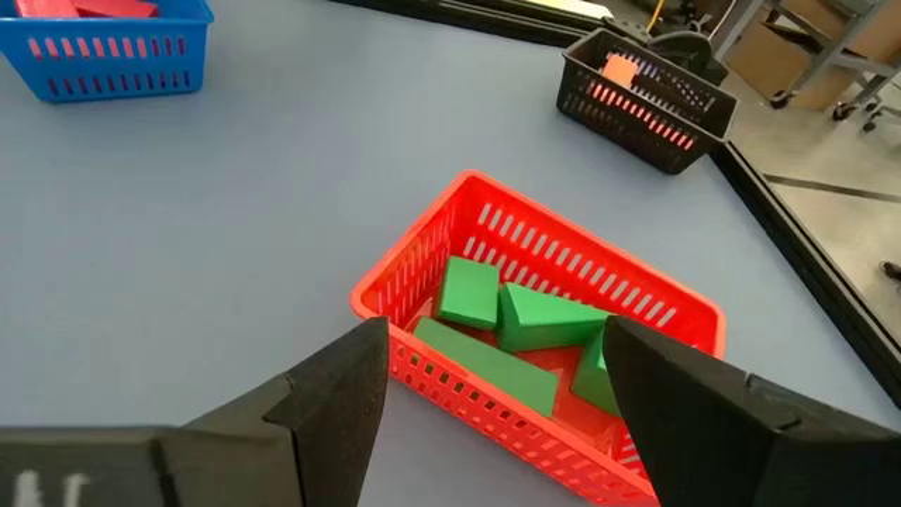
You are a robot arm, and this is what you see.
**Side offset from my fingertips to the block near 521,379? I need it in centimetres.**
Probably 2.3 cm to the right.

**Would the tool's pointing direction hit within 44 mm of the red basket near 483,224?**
Yes.

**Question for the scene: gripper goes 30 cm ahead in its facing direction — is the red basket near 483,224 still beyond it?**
No.

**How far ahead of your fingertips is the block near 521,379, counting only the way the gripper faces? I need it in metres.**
Estimated 0.088 m.

